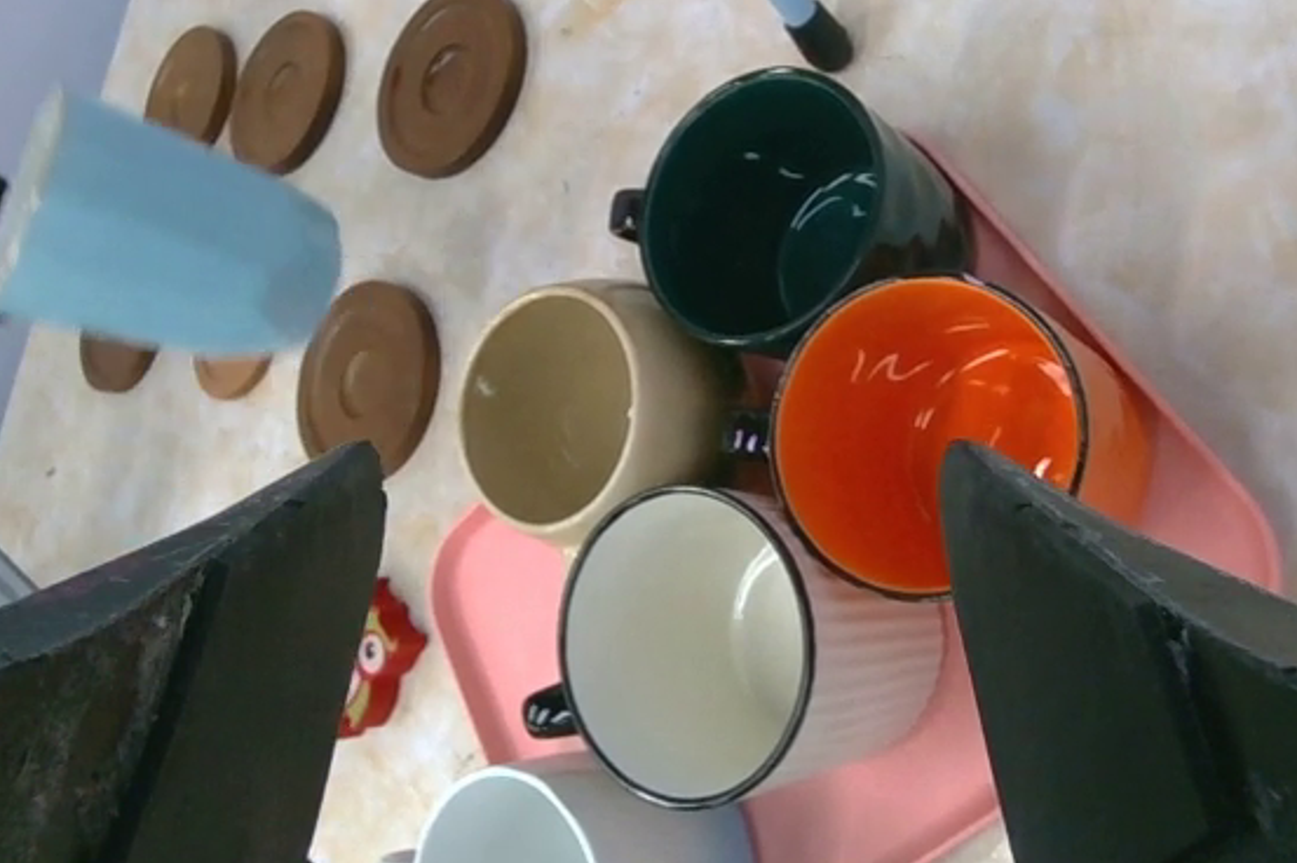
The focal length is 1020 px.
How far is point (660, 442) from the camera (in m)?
0.323
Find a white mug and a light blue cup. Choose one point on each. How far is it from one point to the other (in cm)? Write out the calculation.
White mug: at (531, 819), depth ≈ 33.3 cm
Light blue cup: at (158, 245), depth ≈ 35.7 cm
Gap across the image ≈ 23.5 cm
Depth gap = 35.7 − 33.3 = 2.4 cm
Straight-line distance = √(gap across the image² + depth gap²) = √(23.5² + 2.4²) = 23.6 cm
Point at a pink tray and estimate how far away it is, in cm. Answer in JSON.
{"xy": [850, 824], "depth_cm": 34.5}
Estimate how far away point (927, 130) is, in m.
0.382
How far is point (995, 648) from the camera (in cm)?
12.3
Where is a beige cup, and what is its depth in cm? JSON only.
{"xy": [601, 395], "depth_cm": 38.2}
